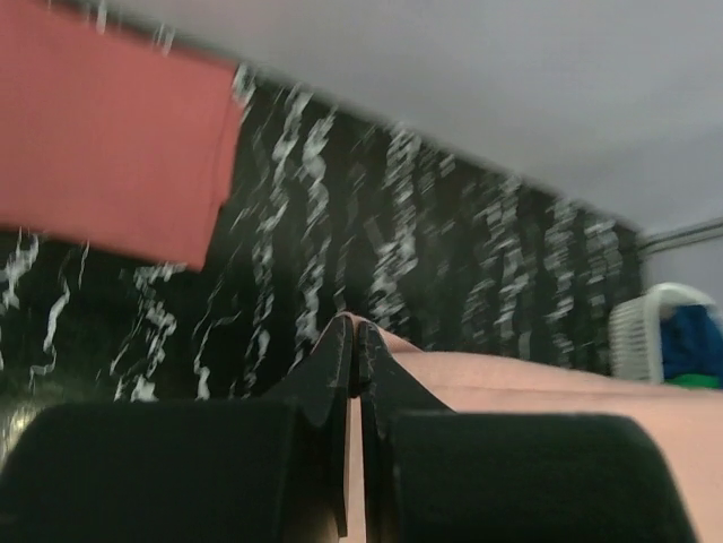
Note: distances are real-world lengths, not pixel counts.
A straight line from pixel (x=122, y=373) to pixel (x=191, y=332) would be 2.9 in long.
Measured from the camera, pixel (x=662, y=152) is 25.6 in away.
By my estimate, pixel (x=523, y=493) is 1.2 in from the camera.
